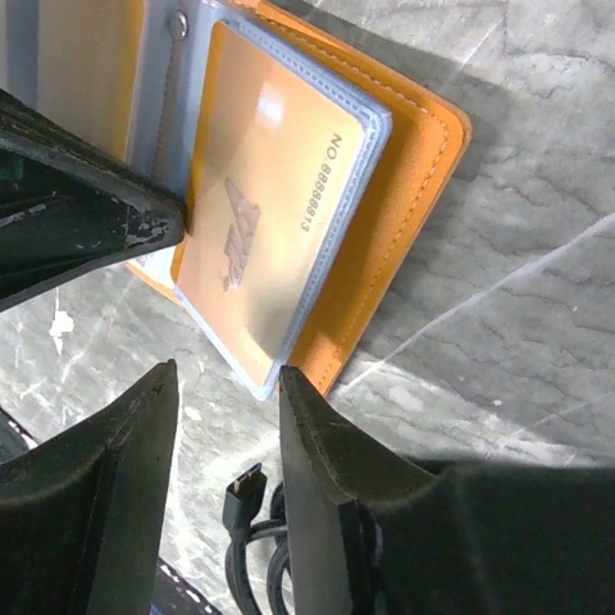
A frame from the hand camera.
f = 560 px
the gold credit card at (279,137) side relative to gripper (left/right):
Right
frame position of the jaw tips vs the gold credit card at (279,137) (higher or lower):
Lower
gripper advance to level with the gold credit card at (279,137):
3.1cm
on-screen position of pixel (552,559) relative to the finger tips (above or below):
Below
